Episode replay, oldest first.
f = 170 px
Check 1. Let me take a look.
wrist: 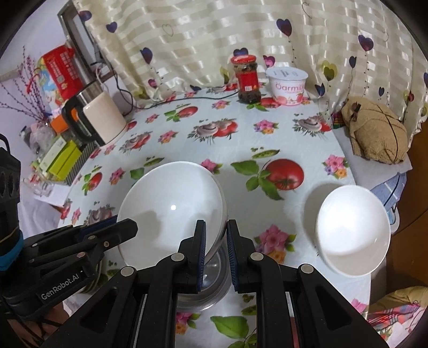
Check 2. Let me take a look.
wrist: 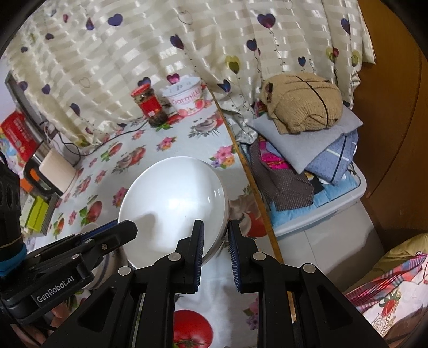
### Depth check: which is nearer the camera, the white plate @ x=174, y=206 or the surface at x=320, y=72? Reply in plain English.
The white plate @ x=174, y=206 is closer.

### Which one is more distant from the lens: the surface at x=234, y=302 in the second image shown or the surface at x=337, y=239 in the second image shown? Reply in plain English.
The surface at x=337, y=239 in the second image shown is further away.

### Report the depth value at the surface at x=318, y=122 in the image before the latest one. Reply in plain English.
The surface at x=318, y=122 in the image before the latest one sits about 0.308 m away.

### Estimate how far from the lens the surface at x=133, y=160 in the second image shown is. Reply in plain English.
It's about 0.400 m away.

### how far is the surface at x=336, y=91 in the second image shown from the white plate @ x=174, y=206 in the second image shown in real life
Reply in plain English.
The distance is about 0.585 m.

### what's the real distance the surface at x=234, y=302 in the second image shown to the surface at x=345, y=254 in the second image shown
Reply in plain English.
Approximately 0.841 m.

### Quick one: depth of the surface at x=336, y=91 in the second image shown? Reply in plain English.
It's about 0.366 m away.

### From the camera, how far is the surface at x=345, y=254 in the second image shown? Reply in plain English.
Around 0.595 m.

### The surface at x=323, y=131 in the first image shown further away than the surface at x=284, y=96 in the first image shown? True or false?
false

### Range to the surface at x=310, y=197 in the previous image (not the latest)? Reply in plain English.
Somewhere near 0.221 m.

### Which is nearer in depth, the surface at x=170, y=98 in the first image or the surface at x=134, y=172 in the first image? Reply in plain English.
The surface at x=134, y=172 in the first image, it seems.

